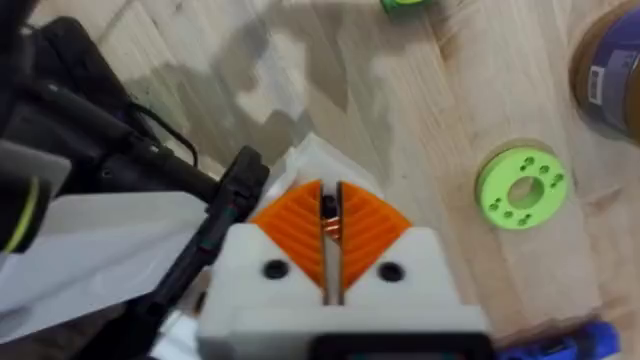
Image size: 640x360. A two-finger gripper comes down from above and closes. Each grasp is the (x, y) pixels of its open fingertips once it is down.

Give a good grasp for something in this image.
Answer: [[479, 222], [514, 186]]

